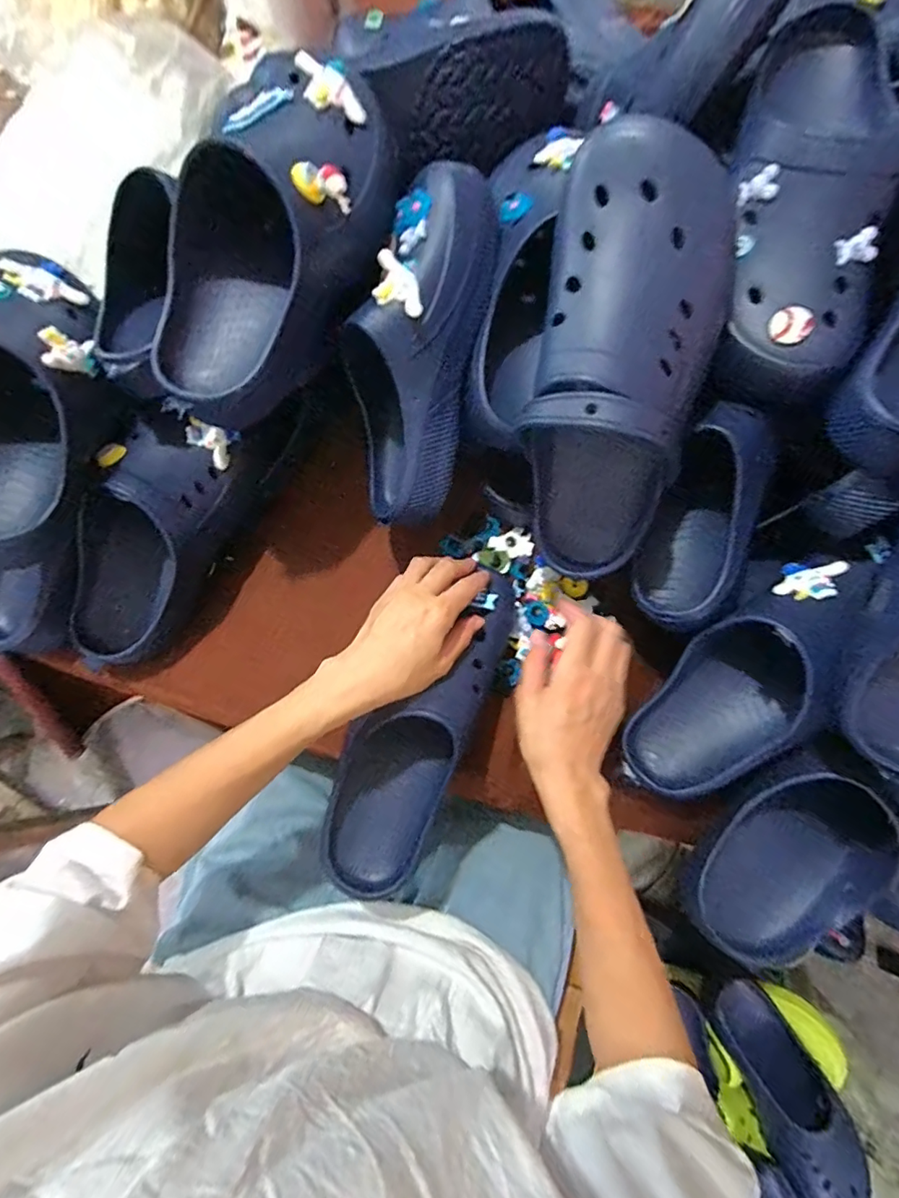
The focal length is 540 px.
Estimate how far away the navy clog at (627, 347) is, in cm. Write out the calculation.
Edges: (662, 119), (586, 577)
Physical size ~ 32.4 cm
Apparent size = sqrt((662 - 586)**2 + (577 - 119)**2) = 464 px
Distance from the camera = focal length * physical size / apparent size = 540 * 32.4 / 464 = 37.7 cm
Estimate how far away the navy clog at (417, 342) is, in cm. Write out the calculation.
Edges: (451, 161), (375, 520)
Physical size ~ 30.1 cm
Apparent size = sqrt((451 - 375)**2 + (520 - 161)**2) = 367 px
Distance from the camera = focal length * physical size / apparent size = 540 * 30.1 / 367 = 44.3 cm
